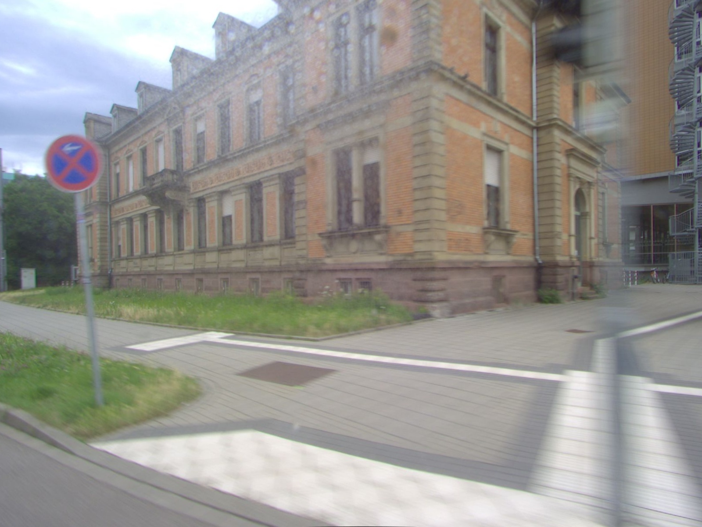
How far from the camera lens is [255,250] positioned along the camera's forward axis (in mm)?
19279

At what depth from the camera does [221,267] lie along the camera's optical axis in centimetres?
2109

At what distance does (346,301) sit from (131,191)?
78.8 feet

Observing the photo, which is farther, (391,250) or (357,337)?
(391,250)

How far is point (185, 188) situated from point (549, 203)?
17981 mm

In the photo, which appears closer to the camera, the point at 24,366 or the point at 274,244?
the point at 24,366

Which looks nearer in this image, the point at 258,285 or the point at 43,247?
the point at 258,285

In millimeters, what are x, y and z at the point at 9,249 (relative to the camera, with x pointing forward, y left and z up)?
(41467, 32235, 1259)

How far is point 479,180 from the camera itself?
13.5 meters

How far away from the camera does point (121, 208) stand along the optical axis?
31.7 meters

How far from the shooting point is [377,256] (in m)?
12.9

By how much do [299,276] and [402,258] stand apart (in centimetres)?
469

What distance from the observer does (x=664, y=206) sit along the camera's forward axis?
1433 inches

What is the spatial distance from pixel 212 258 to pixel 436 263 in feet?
45.6

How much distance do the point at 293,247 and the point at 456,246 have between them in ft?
23.8

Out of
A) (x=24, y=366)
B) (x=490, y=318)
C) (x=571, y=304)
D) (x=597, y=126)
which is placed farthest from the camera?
(x=571, y=304)

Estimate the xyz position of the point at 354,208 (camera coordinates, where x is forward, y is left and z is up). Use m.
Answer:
(13.73, -0.11, 1.68)

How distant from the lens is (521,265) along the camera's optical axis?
49.8 feet

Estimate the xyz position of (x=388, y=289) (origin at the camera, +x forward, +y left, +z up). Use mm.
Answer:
(12679, -1117, -733)

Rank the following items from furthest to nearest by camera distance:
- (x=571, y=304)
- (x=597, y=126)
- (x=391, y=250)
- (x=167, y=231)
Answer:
1. (x=167, y=231)
2. (x=571, y=304)
3. (x=391, y=250)
4. (x=597, y=126)

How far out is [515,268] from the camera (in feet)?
49.4

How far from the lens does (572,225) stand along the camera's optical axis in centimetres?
1700

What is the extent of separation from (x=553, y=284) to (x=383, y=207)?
25.2ft
